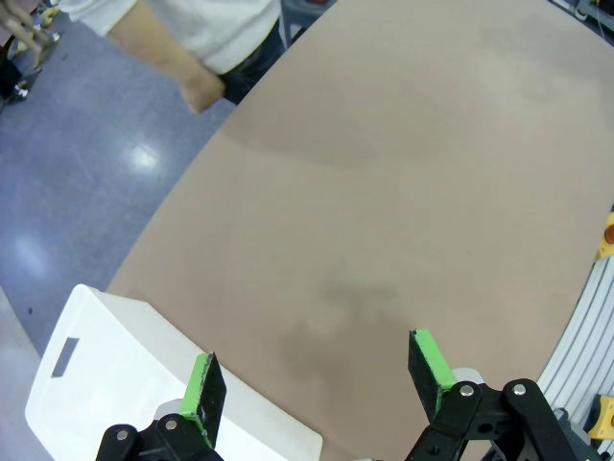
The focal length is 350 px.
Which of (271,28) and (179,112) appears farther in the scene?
(179,112)

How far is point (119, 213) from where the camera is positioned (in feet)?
5.464

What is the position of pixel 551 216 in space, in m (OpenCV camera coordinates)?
(0.353, -0.028, 0.419)

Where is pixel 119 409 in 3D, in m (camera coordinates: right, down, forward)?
(-0.285, 0.263, 0.428)

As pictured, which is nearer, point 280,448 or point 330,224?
point 280,448

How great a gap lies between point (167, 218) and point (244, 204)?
0.419 feet

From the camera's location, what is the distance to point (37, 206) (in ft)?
5.941

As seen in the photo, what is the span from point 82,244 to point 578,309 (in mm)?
2119

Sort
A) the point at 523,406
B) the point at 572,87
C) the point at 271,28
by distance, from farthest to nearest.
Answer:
the point at 271,28, the point at 572,87, the point at 523,406

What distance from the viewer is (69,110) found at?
75.71 inches

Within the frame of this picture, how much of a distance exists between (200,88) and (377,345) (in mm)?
537

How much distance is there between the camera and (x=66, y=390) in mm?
379

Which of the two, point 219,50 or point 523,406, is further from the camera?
point 219,50

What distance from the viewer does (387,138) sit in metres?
0.478

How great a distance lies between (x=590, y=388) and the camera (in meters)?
0.449

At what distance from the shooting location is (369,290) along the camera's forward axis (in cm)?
44.0

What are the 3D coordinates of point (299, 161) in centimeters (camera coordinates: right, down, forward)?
(-1.1, -10.6, 49.0)

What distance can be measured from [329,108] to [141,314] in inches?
15.63

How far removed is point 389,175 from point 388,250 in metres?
0.104

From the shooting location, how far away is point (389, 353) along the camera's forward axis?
419mm

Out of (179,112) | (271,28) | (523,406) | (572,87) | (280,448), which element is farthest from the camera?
(179,112)

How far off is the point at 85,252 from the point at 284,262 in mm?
1697

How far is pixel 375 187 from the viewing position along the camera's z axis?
1.529ft
